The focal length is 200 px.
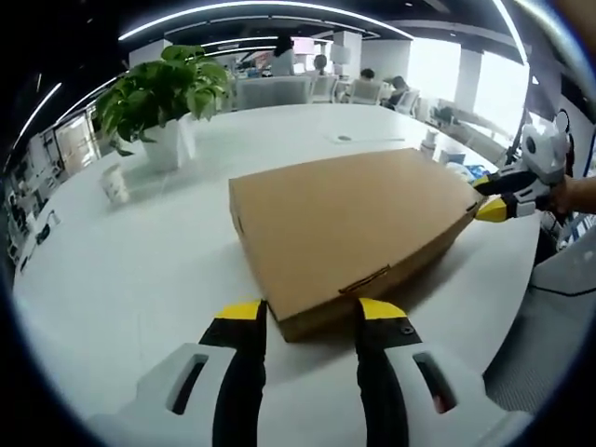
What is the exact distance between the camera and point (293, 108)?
87.8 centimetres

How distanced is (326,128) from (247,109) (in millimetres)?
637

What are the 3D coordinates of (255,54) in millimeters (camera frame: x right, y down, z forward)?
(-1583, -5040, 4456)

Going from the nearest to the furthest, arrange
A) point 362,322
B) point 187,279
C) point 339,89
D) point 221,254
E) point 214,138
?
point 362,322, point 187,279, point 221,254, point 214,138, point 339,89

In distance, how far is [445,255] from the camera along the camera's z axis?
0.768 feet

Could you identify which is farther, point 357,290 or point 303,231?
point 303,231

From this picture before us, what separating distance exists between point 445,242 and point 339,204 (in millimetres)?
124

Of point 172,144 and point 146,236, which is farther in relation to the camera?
point 172,144

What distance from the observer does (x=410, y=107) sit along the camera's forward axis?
2.578 m

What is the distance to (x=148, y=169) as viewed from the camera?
420 mm

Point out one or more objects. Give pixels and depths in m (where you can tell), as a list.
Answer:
- flat brown cardboard shoe box [349,223]: 0.149 m
- white table [140,269]
- potted green plant [163,97]: 0.265 m
- small cup [115,184]

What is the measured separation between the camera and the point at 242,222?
0.150 meters

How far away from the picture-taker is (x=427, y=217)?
6.23 inches

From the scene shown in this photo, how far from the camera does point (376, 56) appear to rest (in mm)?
4017

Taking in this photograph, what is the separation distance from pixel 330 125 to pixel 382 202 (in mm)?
574

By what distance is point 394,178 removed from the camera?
0.204m

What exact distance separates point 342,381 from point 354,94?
311.7 cm

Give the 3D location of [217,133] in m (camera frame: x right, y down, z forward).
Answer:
(-0.310, -0.288, 0.595)
